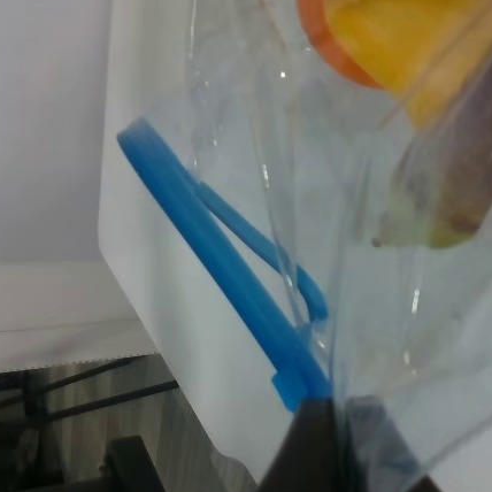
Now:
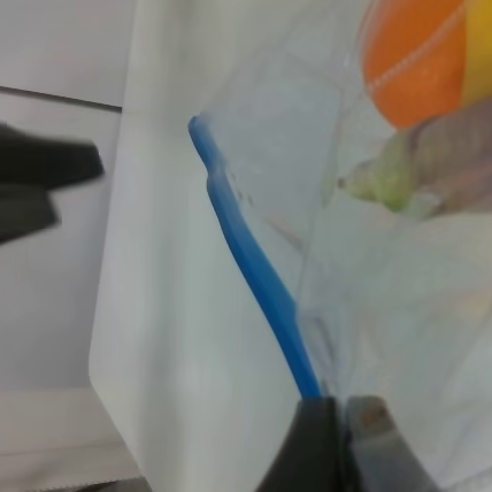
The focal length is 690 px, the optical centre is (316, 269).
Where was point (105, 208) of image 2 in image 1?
[104, 60]
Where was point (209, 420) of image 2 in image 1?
[221, 292]
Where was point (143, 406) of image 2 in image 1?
[152, 278]
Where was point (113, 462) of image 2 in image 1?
[138, 337]
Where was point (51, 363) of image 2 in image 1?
[59, 234]
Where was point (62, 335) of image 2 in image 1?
[69, 204]
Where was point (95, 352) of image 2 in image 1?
[103, 222]
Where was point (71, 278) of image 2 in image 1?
[73, 141]
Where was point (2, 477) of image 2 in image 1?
[28, 350]
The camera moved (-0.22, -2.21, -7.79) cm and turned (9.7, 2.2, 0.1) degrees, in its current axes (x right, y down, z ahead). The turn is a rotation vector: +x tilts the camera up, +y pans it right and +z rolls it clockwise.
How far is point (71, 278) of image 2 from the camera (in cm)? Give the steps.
Same point in image 1: (73, 141)
Lens distortion: small
Without the rotation = (73, 141) rotated by (-9.7, -2.2, -0.1) degrees = (47, 259)
Disparity in x = 47 − 71 = -24 px
Pixels from centre = 47 − 316 = -269 px
Depth = (focal length × move right − pixels from centre × move ahead) ÷ disparity = (690 × (-0.22) − (-269) × (-7.79)) ÷ (-24) = (-151.8 − 2095.51) ÷ (-24) = -2247.31 ÷ (-24) = 93.6 cm
